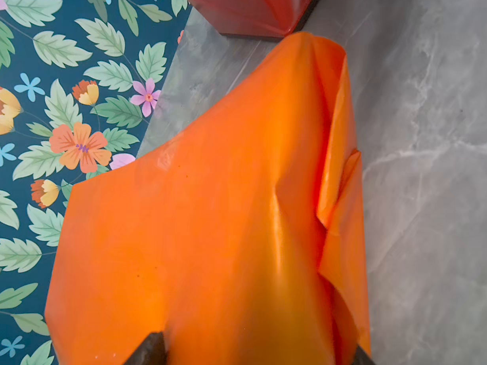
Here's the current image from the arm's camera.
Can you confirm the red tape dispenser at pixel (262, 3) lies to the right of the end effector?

yes

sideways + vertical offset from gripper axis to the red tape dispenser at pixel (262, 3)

right by 1.2 centimeters, then up by 12.1 centimeters

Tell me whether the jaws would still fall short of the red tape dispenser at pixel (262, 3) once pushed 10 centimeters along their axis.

yes

